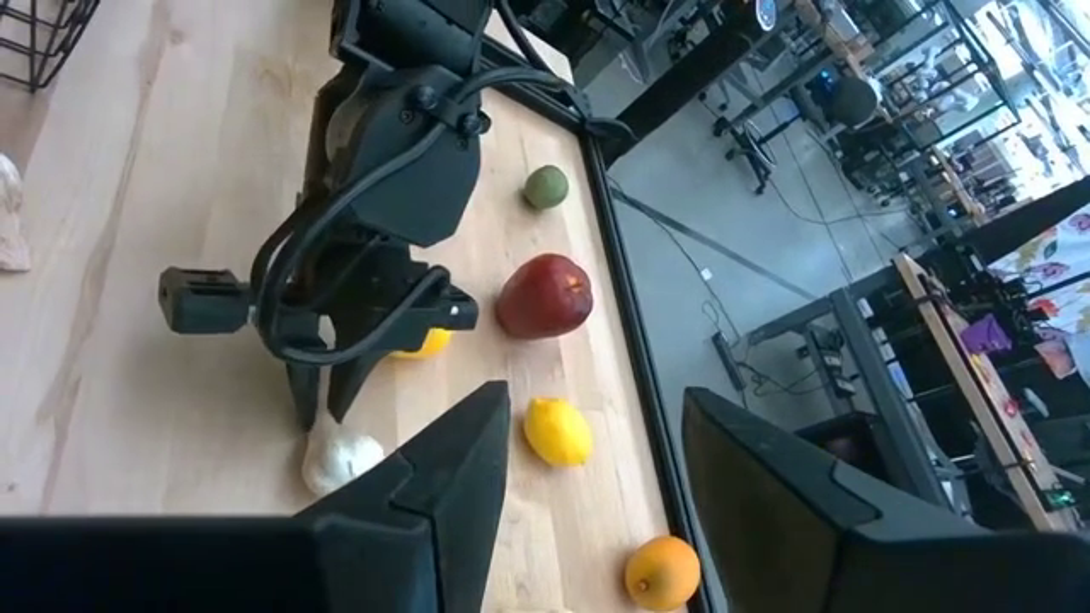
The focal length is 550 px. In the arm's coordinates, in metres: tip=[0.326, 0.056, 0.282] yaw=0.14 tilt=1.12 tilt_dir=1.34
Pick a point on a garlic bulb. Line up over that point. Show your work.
Garlic bulb: at (12, 244)
Where the gripper would land: (242, 599)
Gap right in the picture ~ -0.168 m
Gap up in the picture ~ 0.149 m
Picture right, in the arm's axes = (cos(yaw), sin(yaw)) = (cos(0.14), sin(0.14)) = (0.990, 0.140)
Picture up, in the arm's axes = (-sin(yaw), cos(yaw)) = (-0.140, 0.990)
Move = gap right * picture right + gap up * picture up = -0.168 * (0.990, 0.140) + 0.149 * (-0.140, 0.990) = (-0.187, 0.124) m
Goal = tip + move = (0.326, 0.056) + (-0.187, 0.124) = (0.139, 0.180) m
Length of the move = sqrt((-0.187)**2 + 0.124**2) = 0.224 m
Lined up before the move (within 0.02 m)? 0.224 >= 0.02, so no
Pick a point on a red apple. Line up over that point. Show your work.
Red apple: at (547, 300)
Where the gripper would land: (242, 599)
Gap right in the picture ~ 0.163 m
Gap up in the picture ~ 0.244 m
Picture right, in the arm's axes = (cos(yaw), sin(yaw)) = (cos(0.14), sin(0.14)) = (0.990, 0.140)
Picture up, in the arm's axes = (-sin(yaw), cos(yaw)) = (-0.140, 0.990)
Move = gap right * picture right + gap up * picture up = 0.163 * (0.990, 0.140) + 0.244 * (-0.140, 0.990) = (0.127, 0.264) m
Goal = tip + move = (0.326, 0.056) + (0.127, 0.264) = (0.453, 0.320) m
Length of the move = sqrt(0.127**2 + 0.264**2) = 0.293 m
Lined up before the move (within 0.02 m)? 0.293 >= 0.02, so no
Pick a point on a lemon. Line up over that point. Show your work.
Lemon: at (554, 426)
Where the gripper would land: (242, 599)
Gap right in the picture ~ 0.195 m
Gap up in the picture ~ 0.146 m
Picture right, in the arm's axes = (cos(yaw), sin(yaw)) = (cos(0.14), sin(0.14)) = (0.990, 0.140)
Picture up, in the arm's axes = (-sin(yaw), cos(yaw)) = (-0.140, 0.990)
Move = gap right * picture right + gap up * picture up = 0.195 * (0.990, 0.140) + 0.146 * (-0.140, 0.990) = (0.173, 0.172) m
Goal = tip + move = (0.326, 0.056) + (0.173, 0.172) = (0.499, 0.228) m
Length of the move = sqrt(0.173**2 + 0.172**2) = 0.244 m
Lined up before the move (within 0.02 m)? 0.244 >= 0.02, so no
